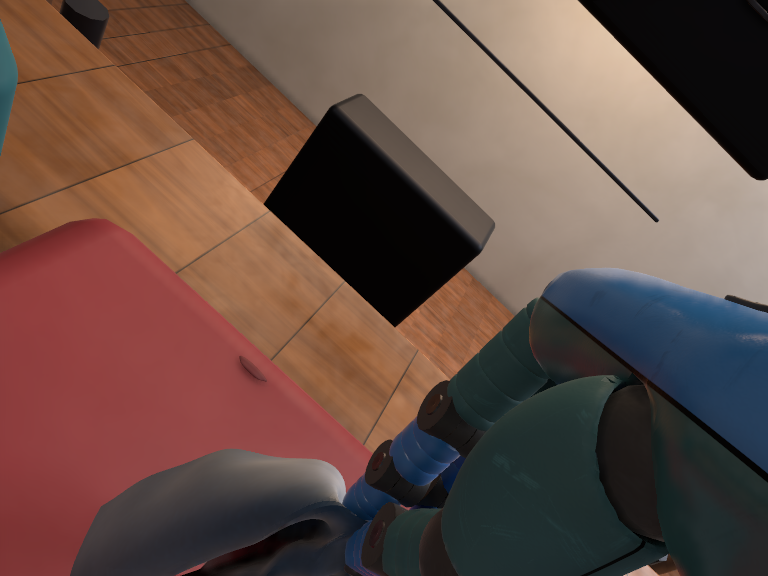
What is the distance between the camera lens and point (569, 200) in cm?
210.8

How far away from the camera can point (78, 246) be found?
0.383 m

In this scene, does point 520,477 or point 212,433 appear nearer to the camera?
point 520,477

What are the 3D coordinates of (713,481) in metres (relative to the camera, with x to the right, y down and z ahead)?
(0.036, 0.021, 0.060)

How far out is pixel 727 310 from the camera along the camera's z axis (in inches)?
3.28

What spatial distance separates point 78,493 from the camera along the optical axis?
297 millimetres

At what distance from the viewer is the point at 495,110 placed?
2.053m

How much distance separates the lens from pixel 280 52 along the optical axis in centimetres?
226.6

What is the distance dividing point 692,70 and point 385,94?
4.820 ft

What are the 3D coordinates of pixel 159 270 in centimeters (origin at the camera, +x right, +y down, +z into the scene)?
(-16.9, -1.3, 41.4)

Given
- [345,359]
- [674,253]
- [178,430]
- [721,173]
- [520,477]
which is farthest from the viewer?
[674,253]

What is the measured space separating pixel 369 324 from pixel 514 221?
1.720 m

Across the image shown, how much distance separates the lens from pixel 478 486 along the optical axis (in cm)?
9.3

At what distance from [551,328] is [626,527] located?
0.045 metres

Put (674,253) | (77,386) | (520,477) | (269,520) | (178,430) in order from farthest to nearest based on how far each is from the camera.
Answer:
(674,253) > (178,430) > (77,386) > (269,520) > (520,477)

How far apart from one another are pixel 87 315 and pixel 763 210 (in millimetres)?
2148

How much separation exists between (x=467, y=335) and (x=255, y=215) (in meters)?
1.608

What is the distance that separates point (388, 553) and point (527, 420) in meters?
0.061

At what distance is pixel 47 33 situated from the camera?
59.2 centimetres

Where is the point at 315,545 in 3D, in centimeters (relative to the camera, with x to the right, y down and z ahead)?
(-2.0, 7.6, 16.3)

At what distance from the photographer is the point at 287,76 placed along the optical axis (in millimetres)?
2305

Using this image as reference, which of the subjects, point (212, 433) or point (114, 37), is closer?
point (212, 433)

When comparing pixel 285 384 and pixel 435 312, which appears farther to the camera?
pixel 435 312
